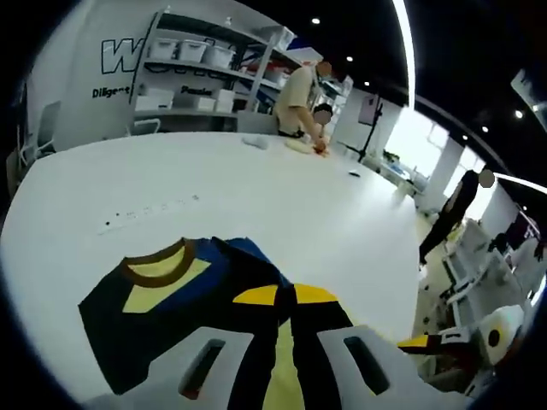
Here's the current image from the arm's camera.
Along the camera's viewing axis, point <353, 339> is 49 millimetres out.
